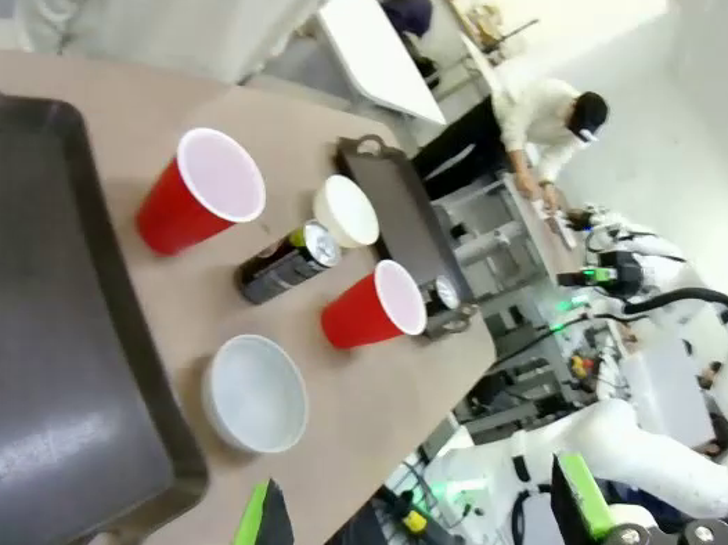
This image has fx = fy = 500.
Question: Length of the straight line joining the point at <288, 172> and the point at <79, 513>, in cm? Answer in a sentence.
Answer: A string stretched from the point at <288, 172> to the point at <79, 513> would measure 50.9 centimeters.

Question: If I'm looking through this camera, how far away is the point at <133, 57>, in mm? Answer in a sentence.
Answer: The camera sees the point at <133, 57> at a depth of 511 millimeters.

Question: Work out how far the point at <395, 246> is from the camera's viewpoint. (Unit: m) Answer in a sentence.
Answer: The distance from the camera to the point at <395, 246> is 0.849 meters.

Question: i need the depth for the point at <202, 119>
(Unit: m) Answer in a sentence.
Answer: Looking through the camera, the point at <202, 119> is about 0.568 meters away.

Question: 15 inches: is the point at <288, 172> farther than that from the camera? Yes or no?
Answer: Yes

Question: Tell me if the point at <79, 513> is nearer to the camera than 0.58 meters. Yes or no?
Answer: Yes

